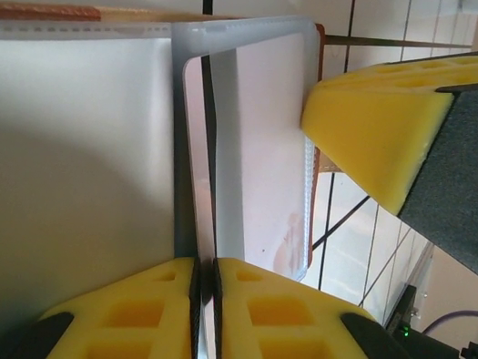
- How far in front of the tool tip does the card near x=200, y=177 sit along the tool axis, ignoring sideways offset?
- 0.005m
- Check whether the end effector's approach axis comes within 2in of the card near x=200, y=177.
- yes
